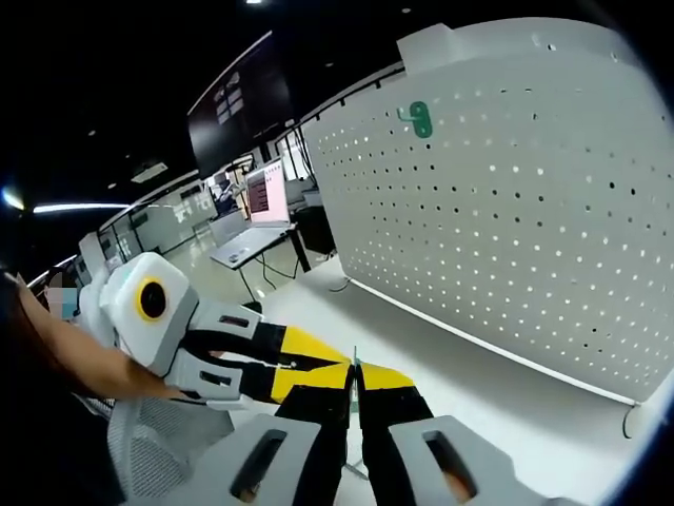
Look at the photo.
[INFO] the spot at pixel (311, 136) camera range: 40 cm
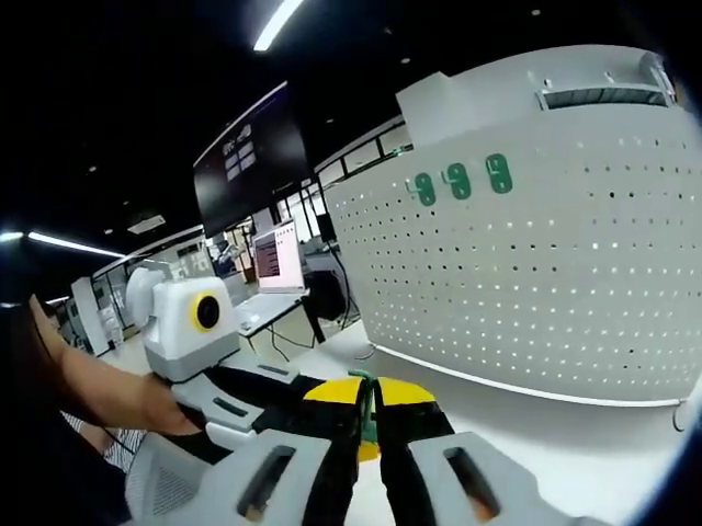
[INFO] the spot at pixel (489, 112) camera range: 187 cm
